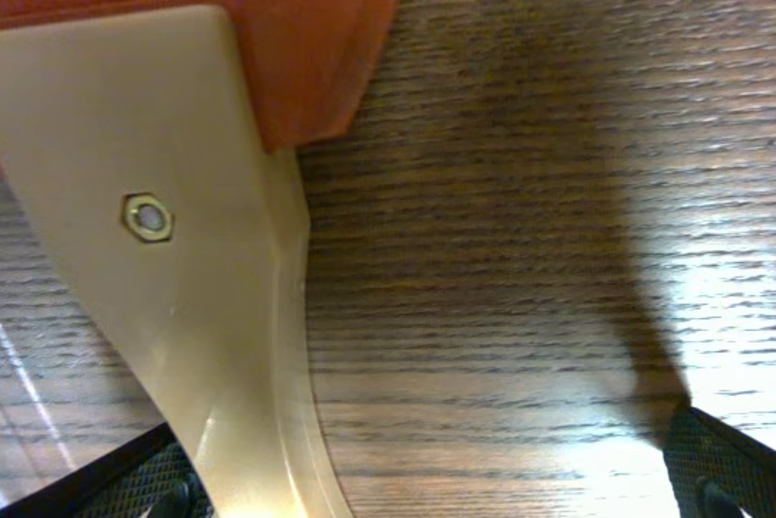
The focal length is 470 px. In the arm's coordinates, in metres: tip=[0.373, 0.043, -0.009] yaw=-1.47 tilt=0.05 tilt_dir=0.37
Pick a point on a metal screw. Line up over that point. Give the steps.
Metal screw: at (147, 215)
Going straight down, the gripper lands at: (440, 422)
Offset right in the image ≈ -0.042 m
Offset up in the image ≈ 0.048 m
Image right, in the arm's axes = (cos(yaw), sin(yaw)) = (cos(-1.47), sin(-1.47)) = (0.101, -0.995)
Image up, in the arm's axes = (-sin(yaw), cos(yaw)) = (0.995, 0.101)
Move = offset right × image right + offset up × image up = -0.042 × (0.101, -0.995) + 0.048 × (0.995, 0.101) = (0.044, 0.047) m
Target = tip + move = (0.373, 0.043) + (0.044, 0.047) = (0.417, 0.090) m
Distance to move = √(0.044² + 0.047²) = 0.064 m
Lined up before moving (within 0.02 m)? 0.064 ≥ 0.02, so no
